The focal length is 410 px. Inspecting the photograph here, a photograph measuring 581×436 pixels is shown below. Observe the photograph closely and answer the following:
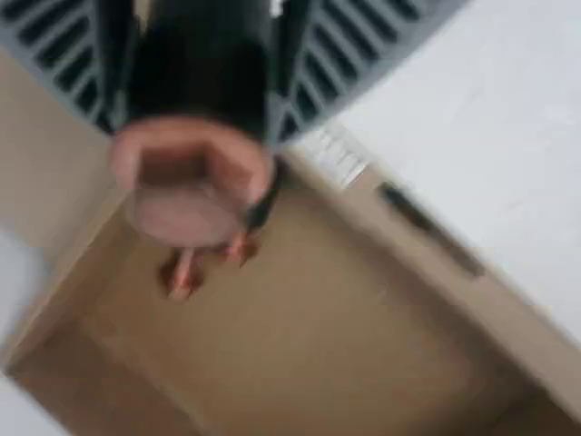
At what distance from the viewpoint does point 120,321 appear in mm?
284
